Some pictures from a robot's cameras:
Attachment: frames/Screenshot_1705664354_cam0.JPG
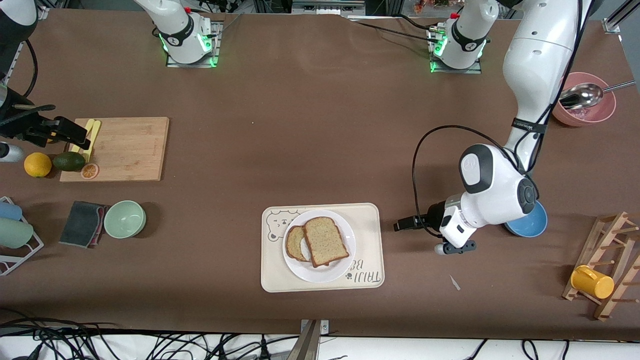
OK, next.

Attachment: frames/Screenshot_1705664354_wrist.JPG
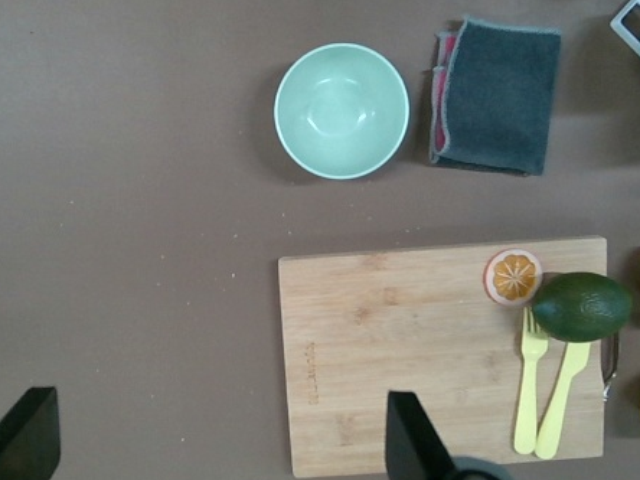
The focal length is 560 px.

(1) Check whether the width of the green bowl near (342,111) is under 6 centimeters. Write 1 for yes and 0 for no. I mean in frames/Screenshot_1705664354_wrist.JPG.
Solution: 0
